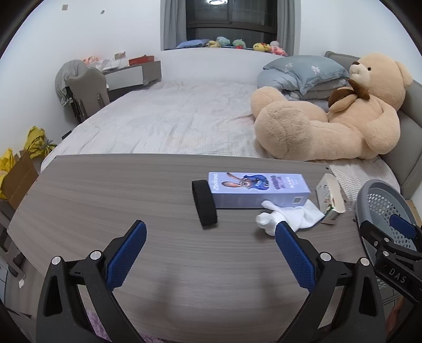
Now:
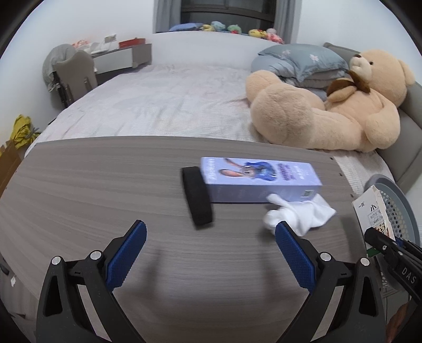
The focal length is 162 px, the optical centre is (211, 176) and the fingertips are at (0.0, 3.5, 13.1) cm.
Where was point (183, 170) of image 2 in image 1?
[193, 182]
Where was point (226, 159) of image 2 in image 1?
[228, 173]
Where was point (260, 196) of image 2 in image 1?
[256, 203]
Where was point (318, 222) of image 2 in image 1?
[307, 223]
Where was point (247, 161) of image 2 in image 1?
[245, 175]
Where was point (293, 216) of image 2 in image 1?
[282, 218]
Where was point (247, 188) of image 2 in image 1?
[244, 196]
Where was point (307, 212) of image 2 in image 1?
[297, 215]
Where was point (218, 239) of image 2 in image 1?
[221, 237]
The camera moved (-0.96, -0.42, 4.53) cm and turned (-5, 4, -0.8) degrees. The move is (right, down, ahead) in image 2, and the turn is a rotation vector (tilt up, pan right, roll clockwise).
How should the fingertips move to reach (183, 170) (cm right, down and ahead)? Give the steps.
Match in image 1: (193, 182)
Lens distortion: small
With the camera's turn undone = (193, 182) rotated by (5, -4, 0.8) degrees = (181, 168)
Shift in x = 181 - 183 = -2 px, too small to triangulate
Estimated depth ≈ 17.0 cm
Right of the camera = (x - centre x) × depth / focal length = (183 - 211) × 17.0 / 162 = -2.9 cm
Down from the camera = (y - centre y) × depth / focal length = (170 - 176) × 17.0 / 162 = -0.6 cm
Offset = (right, down, depth) - fingertips = (-2.9, -0.6, 17.0) - (0.0, 3.5, 13.1) = (-2.9, -4.1, 3.9) cm
Is that point where the fingertips would close? no
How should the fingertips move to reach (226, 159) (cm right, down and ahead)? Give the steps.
Match in image 1: (228, 173)
Lens distortion: small
With the camera's turn undone = (228, 173) rotated by (5, -4, 0.8) degrees = (217, 159)
Shift in x = 217 - 226 = -9 px, too small to triangulate
Estimated depth ≈ 18.8 cm
Right of the camera = (x - centre x) × depth / focal length = (226 - 211) × 18.8 / 162 = 1.7 cm
Down from the camera = (y - centre y) × depth / focal length = (159 - 176) × 18.8 / 162 = -2.0 cm
Offset = (right, down, depth) - fingertips = (1.7, -2.0, 18.8) - (0.0, 3.5, 13.1) = (1.7, -5.5, 5.7) cm
Is that point where the fingertips would close? no
